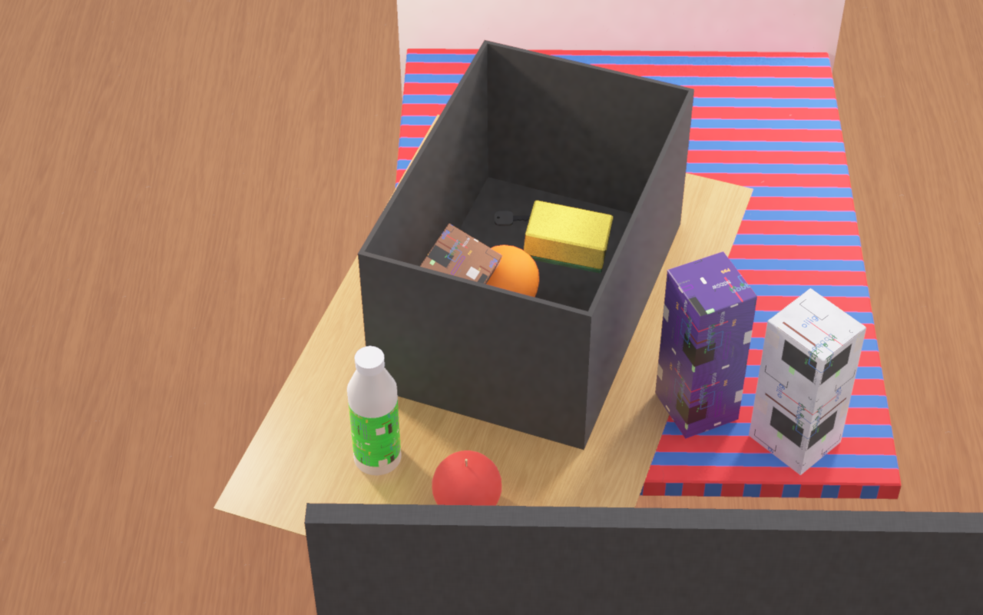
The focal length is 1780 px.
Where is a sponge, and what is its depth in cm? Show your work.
Location: (567, 236)
Opposite edges: (526, 228), (607, 244)
Apparent size = sqrt((607 - 526)^2 + (244 - 228)^2) = 83 px
Real size ≈ 9.4 cm
Depth = focal length * real size / apparent size = 1780 * 9.4 / 83 = 201.6 cm
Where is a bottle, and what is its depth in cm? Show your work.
Location: (374, 414)
Opposite edges: (349, 412), (397, 409)
Apparent size = sqrt((397 - 349)^2 + (412 - 409)^2) = 48 px
Real size ≈ 5.1 cm
Depth = focal length * real size / apparent size = 1780 * 5.1 / 48 = 189.1 cm
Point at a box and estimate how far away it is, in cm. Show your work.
Location: (704, 344)
Opposite edges: (660, 340), (748, 349)
Apparent size = sqrt((748 - 660)^2 + (349 - 340)^2) = 88 px
Real size ≈ 9.8 cm
Depth = focal length * real size / apparent size = 1780 * 9.8 / 88 = 198.2 cm
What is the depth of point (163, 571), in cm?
275.1
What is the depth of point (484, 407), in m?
1.99
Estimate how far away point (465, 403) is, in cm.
199.3
